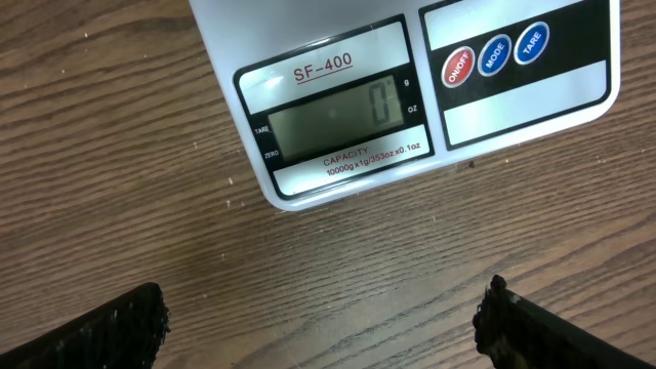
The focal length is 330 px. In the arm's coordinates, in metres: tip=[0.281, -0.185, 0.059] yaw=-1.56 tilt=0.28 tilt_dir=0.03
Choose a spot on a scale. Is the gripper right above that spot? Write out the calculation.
Scale: at (381, 88)
Going straight down, the gripper lands at: (327, 230)
Error right in the picture ≈ 0.020 m
Error up in the picture ≈ 0.065 m
Picture right, in the arm's axes = (cos(yaw), sin(yaw)) = (cos(-1.56), sin(-1.56)) = (0.011, -1.000)
Picture up, in the arm's axes = (-sin(yaw), cos(yaw)) = (1.000, 0.011)
Move = error right × picture right + error up × picture up = 0.020 × (0.011, -1.000) + 0.065 × (1.000, 0.011) = (0.065, -0.019) m
Goal = tip + move = (0.281, -0.185) + (0.065, -0.019) = (0.346, -0.204) m
Distance to move = √(0.065² + (-0.019)²) = 0.068 m
Lined up (within 0.02 m)? 0.068 ≥ 0.02, so no
